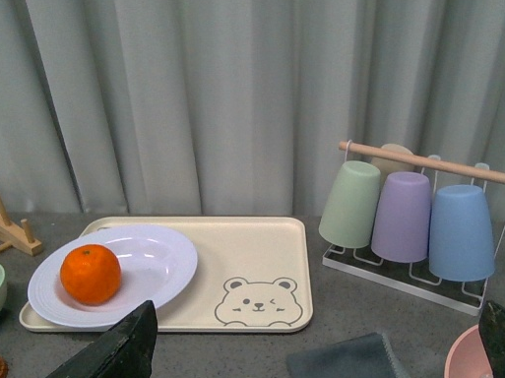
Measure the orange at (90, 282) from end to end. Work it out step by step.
True size ≈ 8.1 cm
Edges: (90, 244), (90, 304)
Size in the image = 304 - 244 = 60 px
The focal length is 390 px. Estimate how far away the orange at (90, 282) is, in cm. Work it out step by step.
Depth = focal length · true size / size in the image = 390 · 8.1 / 60 = 52.6 cm
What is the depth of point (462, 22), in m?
0.620
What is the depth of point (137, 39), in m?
0.596
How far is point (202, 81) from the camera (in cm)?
64.5
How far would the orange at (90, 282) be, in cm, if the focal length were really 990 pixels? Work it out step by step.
Depth = focal length · true size / size in the image = 990 · 8.1 / 60 = 133.7 cm
